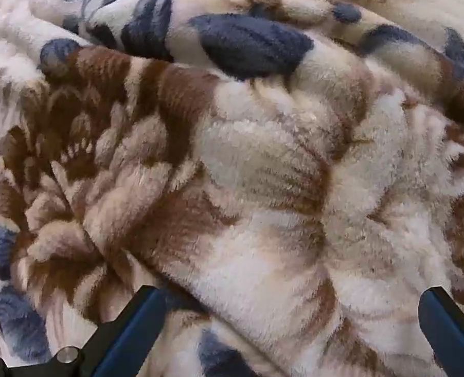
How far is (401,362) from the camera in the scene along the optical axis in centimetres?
11.1

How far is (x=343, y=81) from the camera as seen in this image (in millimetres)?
129

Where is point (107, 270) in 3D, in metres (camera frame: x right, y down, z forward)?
(-0.058, 0.036, 0.133)

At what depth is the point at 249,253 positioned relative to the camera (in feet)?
0.421

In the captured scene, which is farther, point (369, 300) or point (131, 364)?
point (369, 300)

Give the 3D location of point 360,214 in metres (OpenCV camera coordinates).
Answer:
(0.052, 0.010, 0.121)

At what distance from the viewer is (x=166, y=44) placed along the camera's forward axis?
0.477 ft

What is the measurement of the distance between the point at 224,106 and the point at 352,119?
5.6cm

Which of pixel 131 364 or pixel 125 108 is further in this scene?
pixel 125 108

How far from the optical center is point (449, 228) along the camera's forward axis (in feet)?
0.379

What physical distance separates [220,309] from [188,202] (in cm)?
4.7

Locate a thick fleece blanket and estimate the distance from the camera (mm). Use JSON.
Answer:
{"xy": [267, 136], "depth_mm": 130}

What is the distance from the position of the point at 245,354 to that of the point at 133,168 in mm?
94

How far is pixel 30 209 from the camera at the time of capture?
143mm

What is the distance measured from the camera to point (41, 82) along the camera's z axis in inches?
6.04

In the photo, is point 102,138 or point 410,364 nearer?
point 410,364

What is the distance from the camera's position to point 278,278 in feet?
0.407
